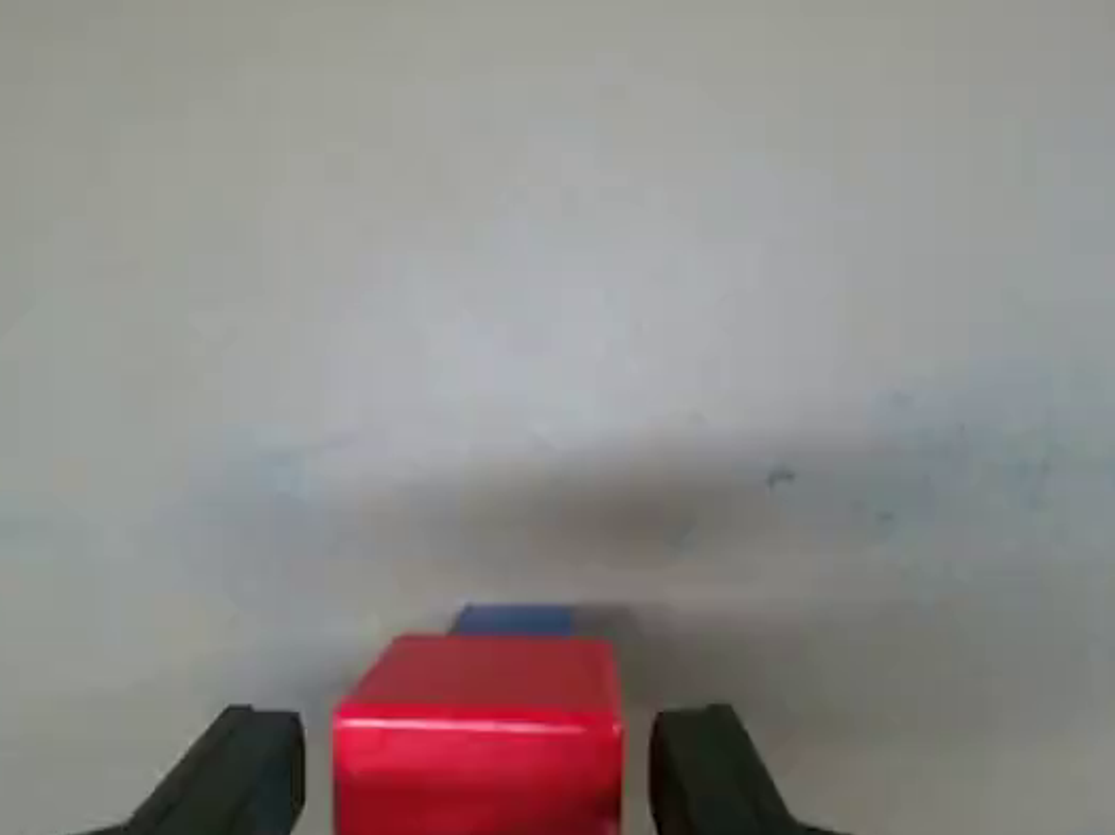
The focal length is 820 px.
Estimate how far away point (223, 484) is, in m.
0.247
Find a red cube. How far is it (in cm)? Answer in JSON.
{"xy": [478, 744], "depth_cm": 12.8}
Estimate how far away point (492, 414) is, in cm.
24.1
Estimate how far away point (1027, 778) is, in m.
0.235
